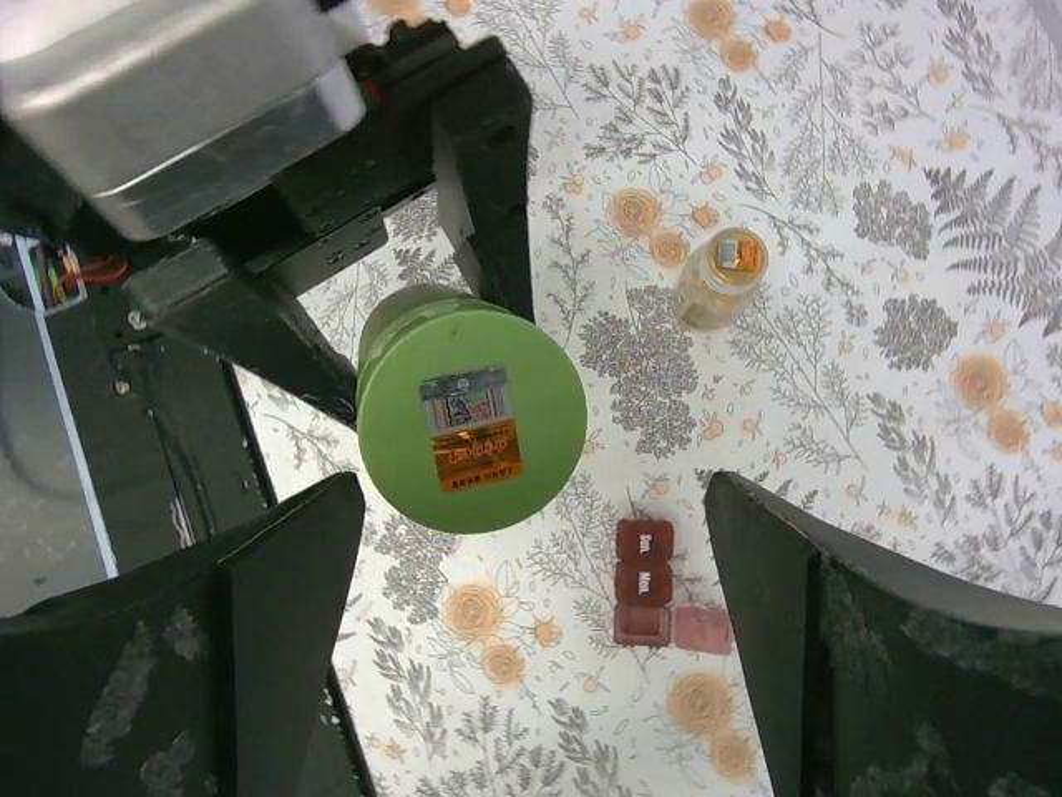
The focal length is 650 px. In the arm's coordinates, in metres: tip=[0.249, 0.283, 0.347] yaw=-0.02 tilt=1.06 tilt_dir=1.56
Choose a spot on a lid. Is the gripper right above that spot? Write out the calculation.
Lid: pixel (473, 399)
Where the gripper would land: (529, 490)
Error right in the image ≈ -0.011 m
Error up in the image ≈ 0.018 m
Image right, in the arm's axes = (cos(yaw), sin(yaw)) = (cos(-0.02), sin(-0.02)) = (1.000, -0.020)
Image up, in the arm's axes = (-sin(yaw), cos(yaw)) = (0.020, 1.000)
Move = error right · image right + error up · image up = -0.011 · (1.000, -0.020) + 0.018 · (0.020, 1.000) = (-0.011, 0.018) m
Goal = tip + move = (0.249, 0.283) + (-0.011, 0.018) = (0.238, 0.301) m
Length of the move = √((-0.011)² + 0.018²) = 0.021 m
Lined up (within 0.02 m)? 0.021 ≥ 0.02, so no
